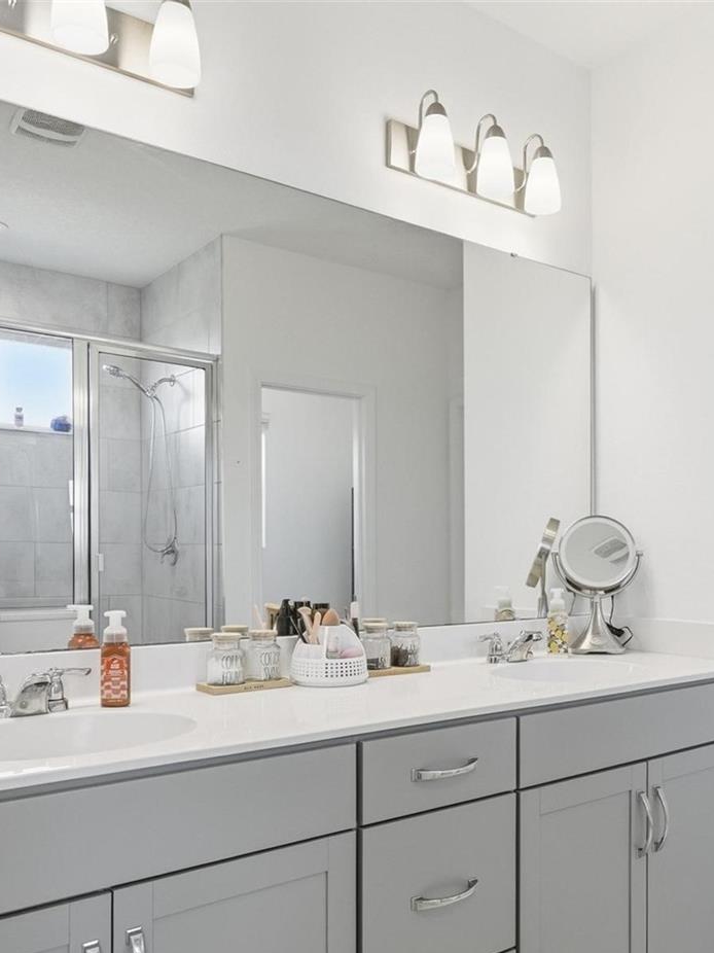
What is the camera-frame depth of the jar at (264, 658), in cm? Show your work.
Edge pixels: (264, 629), (264, 681)
Real size parallel to the image plane ≈ 12.1 cm
Size in the image = 681 − 629 = 52 px
Focal length ≈ 820 px
Distance from the camera = focal length × real size / size in the image = 820 × 12.1 / 52 = 190.8 cm
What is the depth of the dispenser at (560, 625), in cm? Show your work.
Edge pixels: (559, 587), (556, 654)
Real size parallel to the image plane ≈ 19.7 cm
Size in the image = √((559 − 556)² + (654 − 587)²) = 67 px
Distance from the camera = focal length × real size / size in the image = 820 × 19.7 / 67 = 241.1 cm
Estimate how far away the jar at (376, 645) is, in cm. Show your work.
Edge pixels: (372, 618), (379, 670)
Real size parallel to the image plane ≈ 13.1 cm
Size in the image = √((379 − 372)² + (670 − 618)²) = 52 px
Distance from the camera = focal length × real size / size in the image = 820 × 13.1 / 52 = 206.6 cm
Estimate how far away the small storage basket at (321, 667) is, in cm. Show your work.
Edge pixels: (289, 664), (367, 666)
Real size parallel to the image plane ≈ 18.2 cm
Size in the image = √((367 − 289)² + (666 − 664)²) = 78 px
Distance from the camera = focal length × real size / size in the image = 820 × 18.2 / 78 = 191.3 cm
